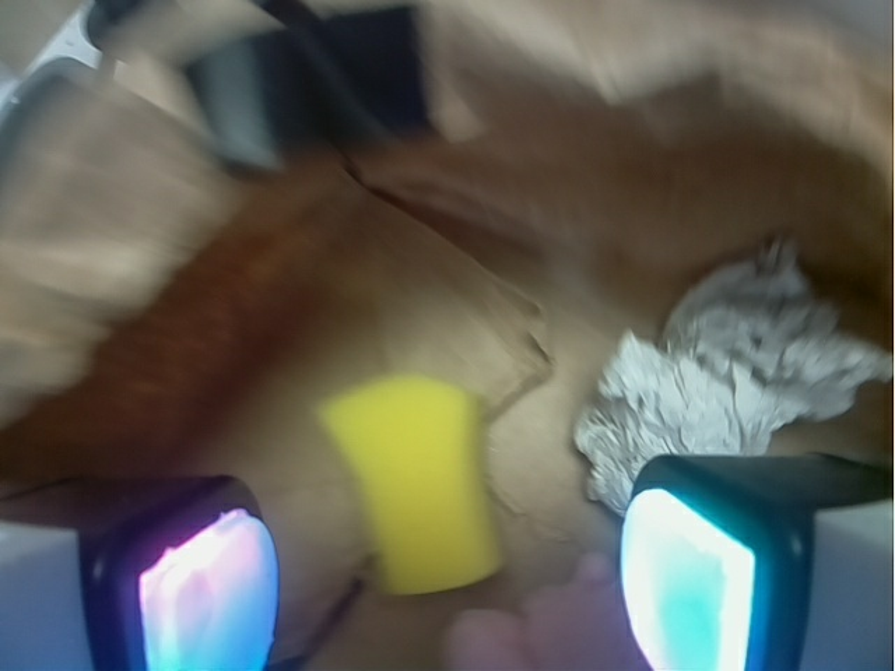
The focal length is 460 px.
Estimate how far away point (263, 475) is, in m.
0.152
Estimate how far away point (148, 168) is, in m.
0.067
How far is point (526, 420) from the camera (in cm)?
14.7
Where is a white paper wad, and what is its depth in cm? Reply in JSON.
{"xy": [727, 366], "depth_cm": 11.1}
